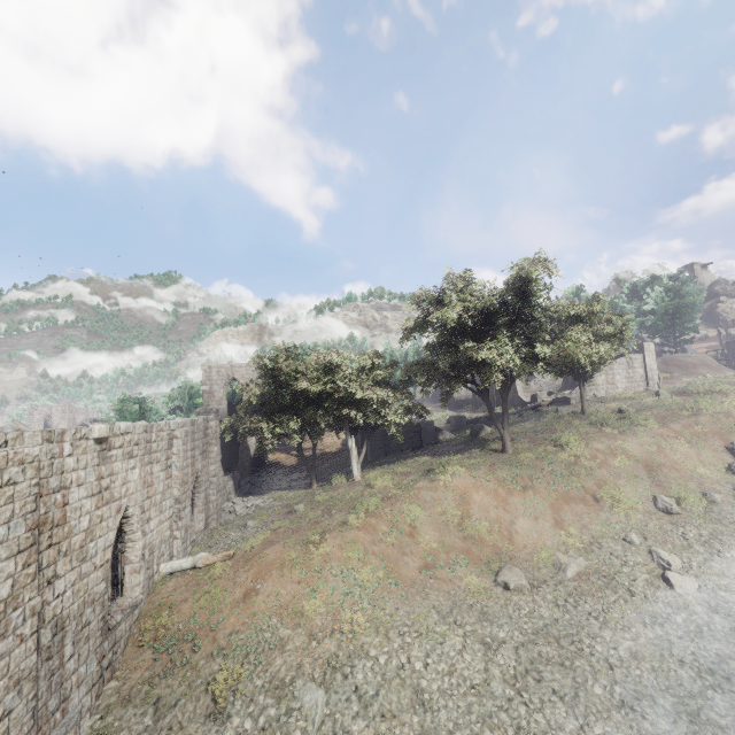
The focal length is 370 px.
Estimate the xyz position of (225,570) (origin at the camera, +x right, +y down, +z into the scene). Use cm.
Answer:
(-541, 773, 1402)

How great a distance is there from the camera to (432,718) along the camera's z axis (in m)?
9.58

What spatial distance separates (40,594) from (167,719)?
485 cm

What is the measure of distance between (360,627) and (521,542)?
8.76 metres

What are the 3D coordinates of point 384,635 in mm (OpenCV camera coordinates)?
(537, 8642, 11844)

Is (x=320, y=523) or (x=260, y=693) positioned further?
(x=320, y=523)

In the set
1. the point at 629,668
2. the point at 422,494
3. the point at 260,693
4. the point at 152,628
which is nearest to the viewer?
the point at 260,693

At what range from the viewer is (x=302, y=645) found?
451 inches

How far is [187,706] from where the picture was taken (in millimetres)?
10008

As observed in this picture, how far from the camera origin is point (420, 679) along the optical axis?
10531 mm

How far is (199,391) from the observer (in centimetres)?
4731

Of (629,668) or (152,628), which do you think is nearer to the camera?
(629,668)

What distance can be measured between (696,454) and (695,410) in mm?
5011

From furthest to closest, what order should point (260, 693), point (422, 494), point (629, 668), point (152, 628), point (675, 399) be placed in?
1. point (675, 399)
2. point (422, 494)
3. point (152, 628)
4. point (629, 668)
5. point (260, 693)

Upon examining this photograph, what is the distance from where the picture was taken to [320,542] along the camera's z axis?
602 inches

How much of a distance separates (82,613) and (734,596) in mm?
21671

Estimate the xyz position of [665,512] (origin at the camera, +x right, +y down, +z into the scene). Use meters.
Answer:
(14.75, 7.19, 18.19)

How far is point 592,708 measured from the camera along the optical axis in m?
9.84

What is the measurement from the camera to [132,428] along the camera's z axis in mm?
12977

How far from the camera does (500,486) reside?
19.3 metres

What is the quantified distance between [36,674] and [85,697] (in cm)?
284

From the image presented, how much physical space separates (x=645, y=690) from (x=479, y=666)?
14.9 ft

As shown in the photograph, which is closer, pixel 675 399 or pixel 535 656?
pixel 535 656
